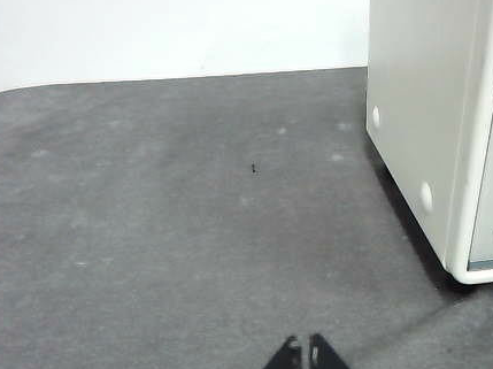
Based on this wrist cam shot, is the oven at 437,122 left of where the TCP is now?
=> Nope.
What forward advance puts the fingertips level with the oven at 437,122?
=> 16.0cm.
